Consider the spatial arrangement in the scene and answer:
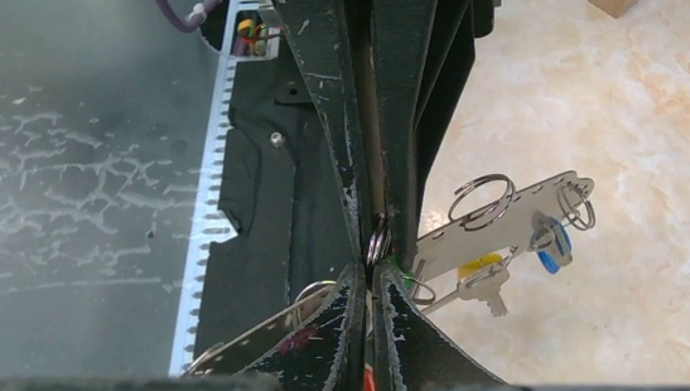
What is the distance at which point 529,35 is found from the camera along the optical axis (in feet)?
1.396

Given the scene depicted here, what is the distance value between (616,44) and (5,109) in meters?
0.476

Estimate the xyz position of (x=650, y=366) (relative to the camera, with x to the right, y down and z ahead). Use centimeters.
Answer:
(17.5, 9.8, 29.8)

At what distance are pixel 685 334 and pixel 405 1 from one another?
290 mm

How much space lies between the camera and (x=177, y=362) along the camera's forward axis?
327 mm

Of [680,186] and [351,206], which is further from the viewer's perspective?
[680,186]

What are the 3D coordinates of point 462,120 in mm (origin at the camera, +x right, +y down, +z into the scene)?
(86, -55, 394)

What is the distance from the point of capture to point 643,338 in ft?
1.002

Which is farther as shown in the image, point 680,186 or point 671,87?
point 671,87

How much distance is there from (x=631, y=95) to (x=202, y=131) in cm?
31.7

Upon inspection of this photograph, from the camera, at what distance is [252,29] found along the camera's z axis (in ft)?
1.482

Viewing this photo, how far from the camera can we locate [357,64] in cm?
12.9

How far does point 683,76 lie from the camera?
0.391 metres

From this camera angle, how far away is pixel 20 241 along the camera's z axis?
37.8 centimetres

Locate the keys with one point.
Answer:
(486, 281)

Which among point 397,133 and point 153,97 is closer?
point 397,133

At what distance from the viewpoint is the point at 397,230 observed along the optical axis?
5.64 inches

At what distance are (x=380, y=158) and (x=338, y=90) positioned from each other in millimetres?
21
